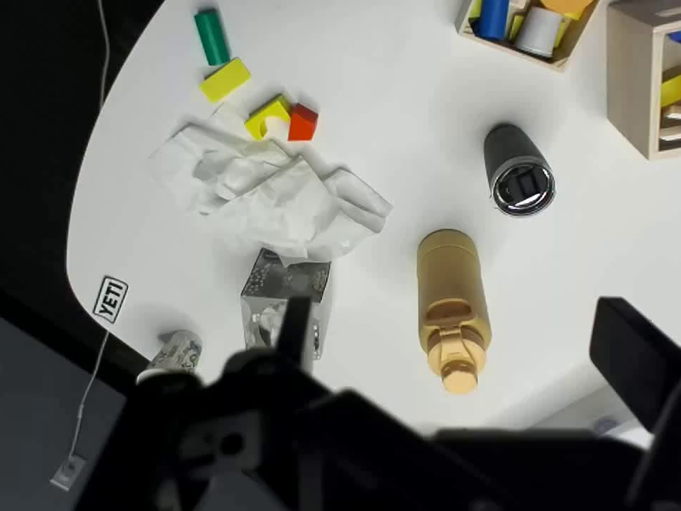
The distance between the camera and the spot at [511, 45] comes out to 60.7 cm.
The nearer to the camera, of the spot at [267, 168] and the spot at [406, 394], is the spot at [267, 168].
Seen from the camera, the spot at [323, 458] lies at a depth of 9.2 cm.
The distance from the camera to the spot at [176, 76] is 70.5 cm.
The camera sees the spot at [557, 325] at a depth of 85.8 cm.
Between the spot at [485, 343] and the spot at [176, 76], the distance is 52.9 cm.
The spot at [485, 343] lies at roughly 60.6 cm from the camera.
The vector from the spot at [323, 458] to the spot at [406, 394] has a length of 93.3 cm.
